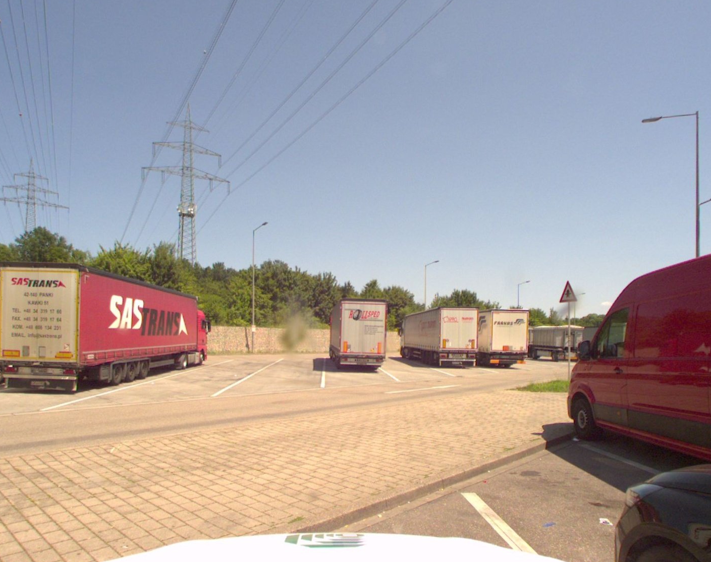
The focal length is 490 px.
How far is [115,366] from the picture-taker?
16.9 metres

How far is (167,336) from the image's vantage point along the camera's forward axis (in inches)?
887

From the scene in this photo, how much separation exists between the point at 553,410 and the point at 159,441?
822 centimetres

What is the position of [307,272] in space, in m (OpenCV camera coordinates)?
(-6.27, -0.90, 61.42)

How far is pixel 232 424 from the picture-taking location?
9.08m

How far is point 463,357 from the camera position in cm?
3238

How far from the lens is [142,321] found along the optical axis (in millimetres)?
19420

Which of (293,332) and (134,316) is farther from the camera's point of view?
(293,332)

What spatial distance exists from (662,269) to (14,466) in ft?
26.9

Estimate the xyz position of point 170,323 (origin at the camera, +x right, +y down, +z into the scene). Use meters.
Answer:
(-8.98, 2.03, 22.99)

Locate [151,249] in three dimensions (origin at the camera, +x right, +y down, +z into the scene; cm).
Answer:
(-1895, -279, 4452)

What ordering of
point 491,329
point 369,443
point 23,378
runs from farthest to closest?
point 491,329, point 23,378, point 369,443

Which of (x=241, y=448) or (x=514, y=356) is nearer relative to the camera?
(x=241, y=448)

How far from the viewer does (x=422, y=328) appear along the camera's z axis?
3820cm

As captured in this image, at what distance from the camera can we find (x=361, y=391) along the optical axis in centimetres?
1650

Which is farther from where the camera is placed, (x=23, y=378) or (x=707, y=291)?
(x=23, y=378)

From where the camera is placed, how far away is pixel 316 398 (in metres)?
14.1

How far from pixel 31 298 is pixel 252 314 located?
123 ft

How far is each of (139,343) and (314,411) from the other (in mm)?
11202

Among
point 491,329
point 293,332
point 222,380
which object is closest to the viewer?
point 222,380

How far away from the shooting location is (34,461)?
5.36m

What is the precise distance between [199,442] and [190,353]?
2110 cm

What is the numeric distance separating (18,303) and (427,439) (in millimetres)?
13495
